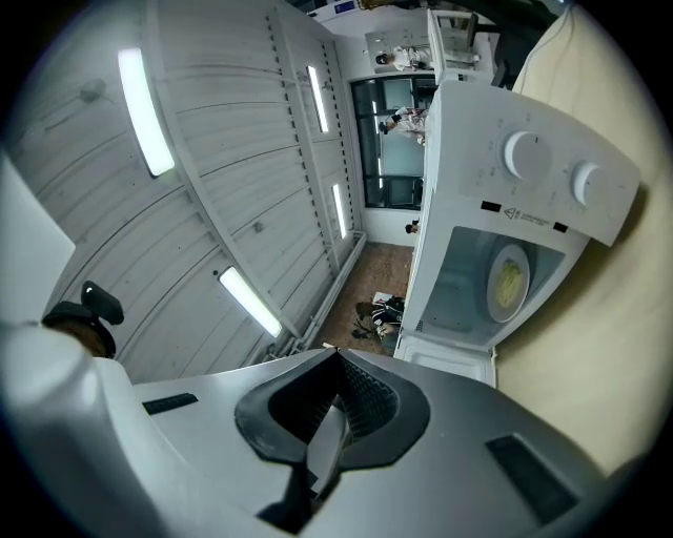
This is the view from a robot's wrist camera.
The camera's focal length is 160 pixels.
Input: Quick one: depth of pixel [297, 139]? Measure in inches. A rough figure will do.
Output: 89 inches
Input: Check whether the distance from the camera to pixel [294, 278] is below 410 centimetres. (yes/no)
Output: yes
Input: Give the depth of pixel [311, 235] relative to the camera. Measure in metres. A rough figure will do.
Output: 3.12 metres
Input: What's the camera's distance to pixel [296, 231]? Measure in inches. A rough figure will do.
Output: 107 inches
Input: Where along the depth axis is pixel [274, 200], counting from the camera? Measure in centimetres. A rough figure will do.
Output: 220 centimetres
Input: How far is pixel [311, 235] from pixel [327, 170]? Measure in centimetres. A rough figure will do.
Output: 151 centimetres
